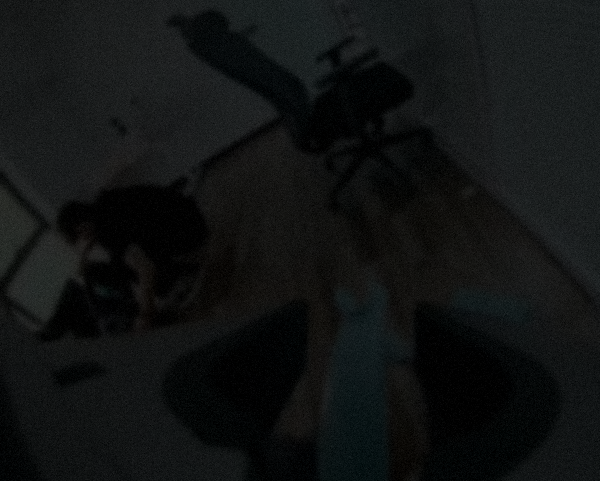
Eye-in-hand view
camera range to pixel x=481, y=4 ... 29.6 centimetres
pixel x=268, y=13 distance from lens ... 168.4 centimetres
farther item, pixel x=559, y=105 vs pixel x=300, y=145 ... pixel x=300, y=145
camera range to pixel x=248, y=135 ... 265.2 centimetres
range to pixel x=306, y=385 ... 82.7 centimetres
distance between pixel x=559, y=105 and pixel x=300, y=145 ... 90.8 centimetres
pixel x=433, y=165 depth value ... 102.3 centimetres
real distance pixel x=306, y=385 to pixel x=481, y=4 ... 126.9 centimetres
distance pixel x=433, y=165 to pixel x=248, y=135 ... 222.5 centimetres
